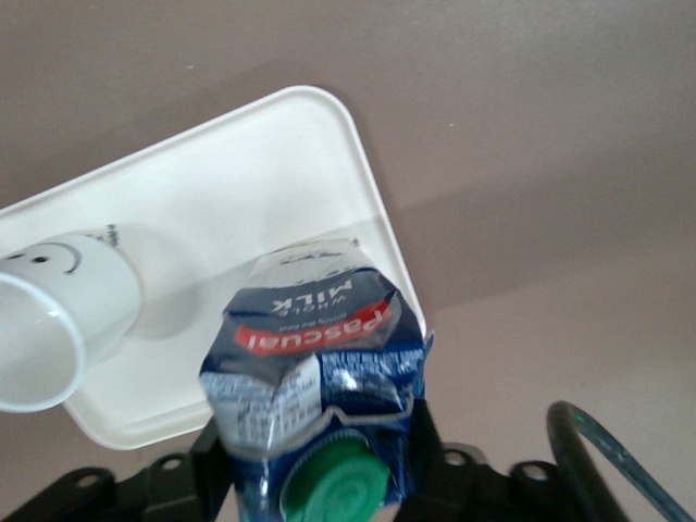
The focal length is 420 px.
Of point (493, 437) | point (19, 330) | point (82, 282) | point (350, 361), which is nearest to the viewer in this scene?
point (350, 361)

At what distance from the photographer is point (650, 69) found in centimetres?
26.8

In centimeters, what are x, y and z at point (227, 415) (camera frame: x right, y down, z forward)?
(-3.4, 4.2, 11.6)

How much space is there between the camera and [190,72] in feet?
0.90

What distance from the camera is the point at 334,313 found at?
0.440ft

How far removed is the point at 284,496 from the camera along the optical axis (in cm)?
11.3

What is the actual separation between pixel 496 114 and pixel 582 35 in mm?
68

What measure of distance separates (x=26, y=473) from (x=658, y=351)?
1.888 feet

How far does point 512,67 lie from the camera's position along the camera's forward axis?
0.27m

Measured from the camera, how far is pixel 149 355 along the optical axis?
0.34 meters

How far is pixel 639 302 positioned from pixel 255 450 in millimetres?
332

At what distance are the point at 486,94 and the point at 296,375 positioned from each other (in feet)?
0.79

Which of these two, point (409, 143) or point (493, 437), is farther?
point (493, 437)

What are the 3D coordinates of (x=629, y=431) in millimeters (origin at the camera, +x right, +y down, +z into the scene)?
(248, 150, 371)

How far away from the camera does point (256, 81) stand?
0.900 feet

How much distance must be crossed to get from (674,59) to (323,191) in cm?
24.0

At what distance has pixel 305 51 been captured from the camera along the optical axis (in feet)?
0.88

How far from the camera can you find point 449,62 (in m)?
0.27

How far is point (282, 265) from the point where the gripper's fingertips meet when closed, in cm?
6.4

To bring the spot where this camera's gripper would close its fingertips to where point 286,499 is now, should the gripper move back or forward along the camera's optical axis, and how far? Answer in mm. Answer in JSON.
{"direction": "back", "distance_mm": 51}

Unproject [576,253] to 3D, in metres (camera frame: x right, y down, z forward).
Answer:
(0.169, -0.007, 0.313)

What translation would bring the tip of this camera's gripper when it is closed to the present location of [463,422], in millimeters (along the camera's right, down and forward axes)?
(111, 81, 207)

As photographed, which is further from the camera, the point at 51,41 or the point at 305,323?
the point at 51,41

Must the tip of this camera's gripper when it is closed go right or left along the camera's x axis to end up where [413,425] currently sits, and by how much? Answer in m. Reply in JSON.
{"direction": "right", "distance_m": 0.031}

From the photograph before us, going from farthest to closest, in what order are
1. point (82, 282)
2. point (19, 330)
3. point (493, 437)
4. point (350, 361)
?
point (493, 437)
point (19, 330)
point (82, 282)
point (350, 361)

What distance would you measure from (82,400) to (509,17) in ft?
1.44

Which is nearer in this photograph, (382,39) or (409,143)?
(382,39)
